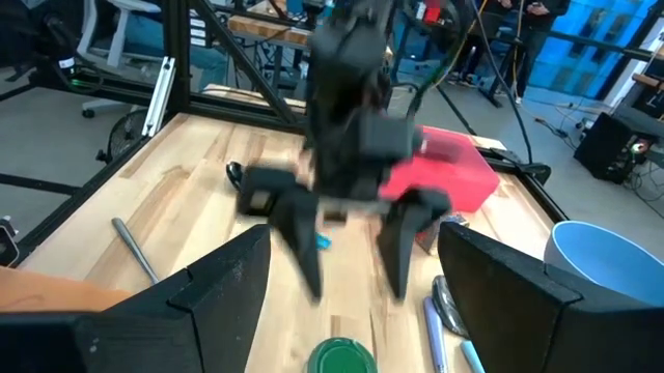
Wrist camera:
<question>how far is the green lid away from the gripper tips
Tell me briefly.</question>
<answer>About 135 mm from the green lid.</answer>
